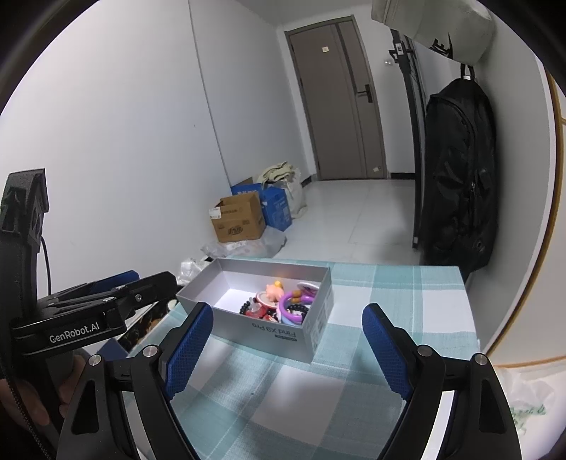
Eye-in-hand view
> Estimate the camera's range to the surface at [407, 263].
Maybe 94.3 cm.
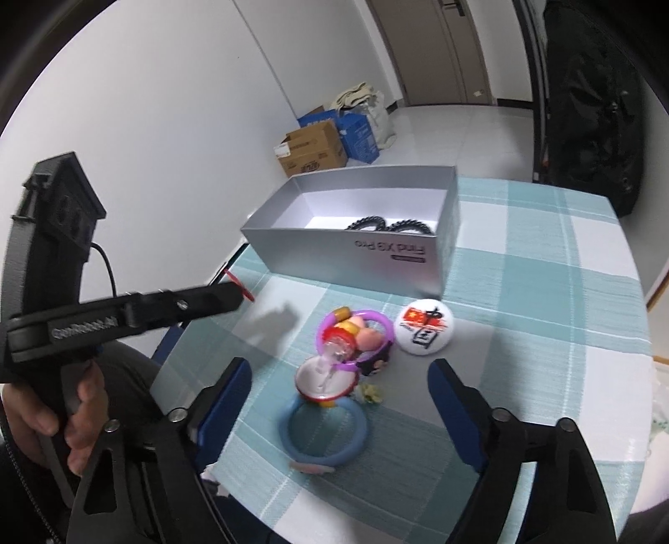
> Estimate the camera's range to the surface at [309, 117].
Maybe 110.7 cm.
